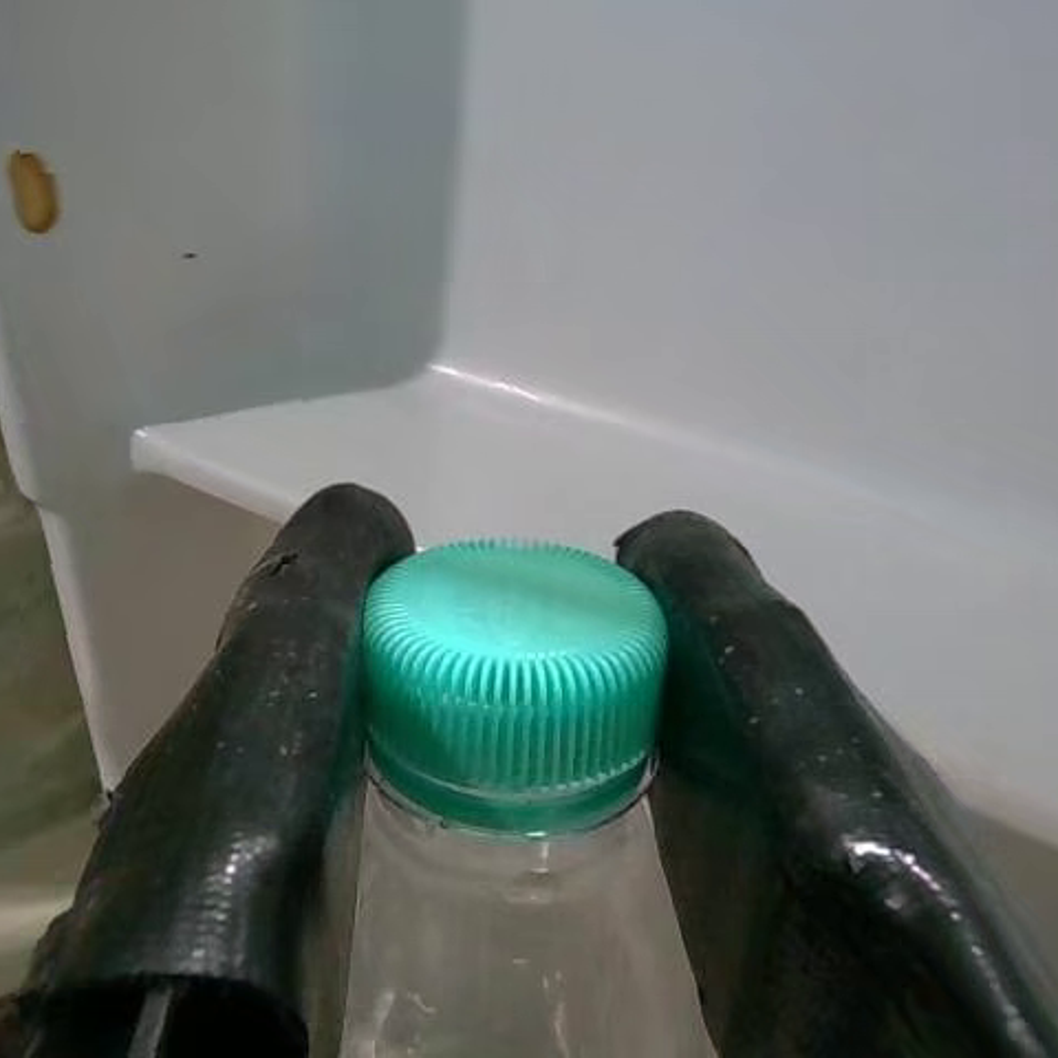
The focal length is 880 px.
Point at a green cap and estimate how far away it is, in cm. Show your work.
Position in the image: (514, 655)
Endpoints: (366, 687), (660, 687)
Size in the image = 660 - 366 = 294 px
Physical size ≈ 2.5 cm
Distance = focal length · physical size / size in the image = 880 · 2.5 / 294 = 7.5 cm
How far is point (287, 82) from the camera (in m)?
0.174
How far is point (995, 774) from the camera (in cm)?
10.1
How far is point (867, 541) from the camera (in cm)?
14.0
